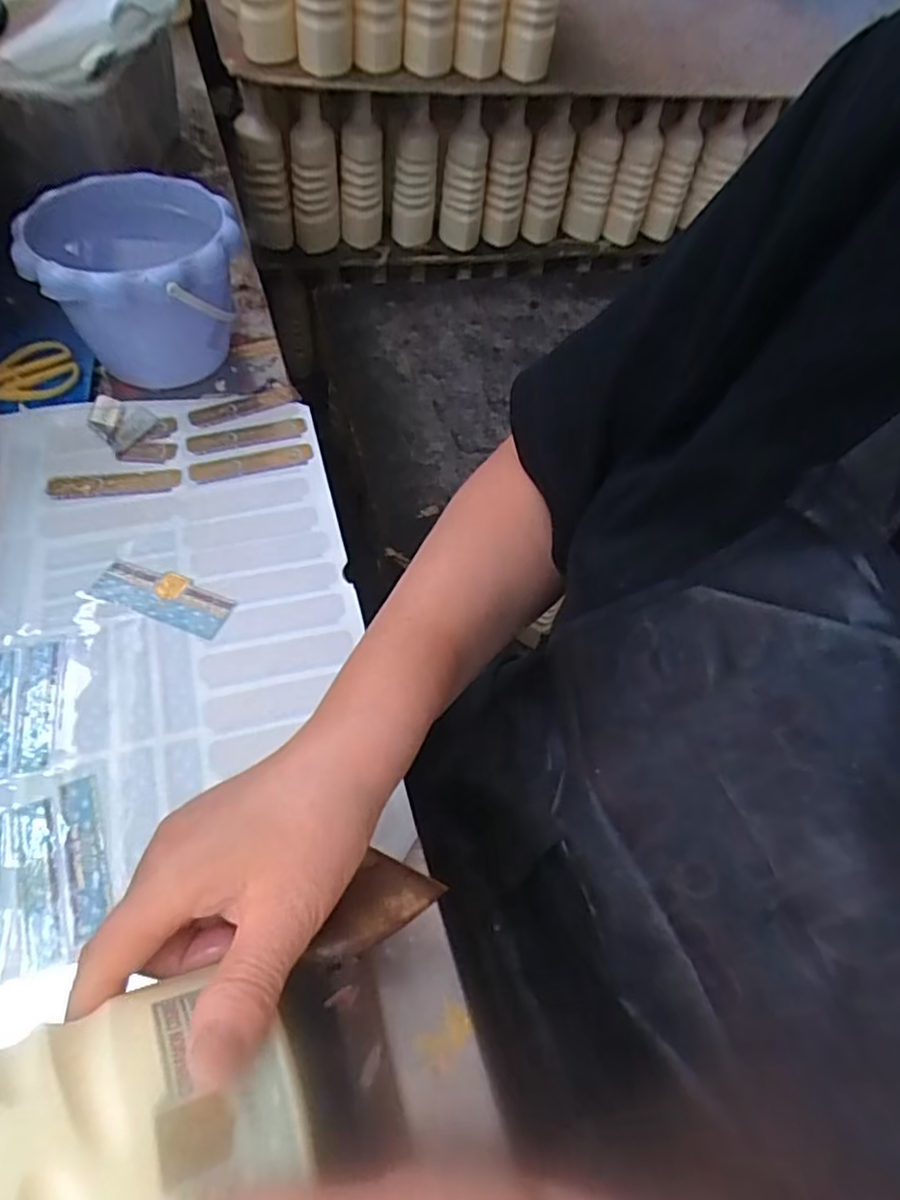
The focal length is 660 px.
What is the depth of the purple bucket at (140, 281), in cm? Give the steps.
Edges: (10, 246), (240, 246)
Real size ≈ 18.7 cm
Size in pixels = 240 - 10 = 230 px
Depth = focal length × real size / size in pixels = 660 × 18.7 / 230 = 53.7 cm
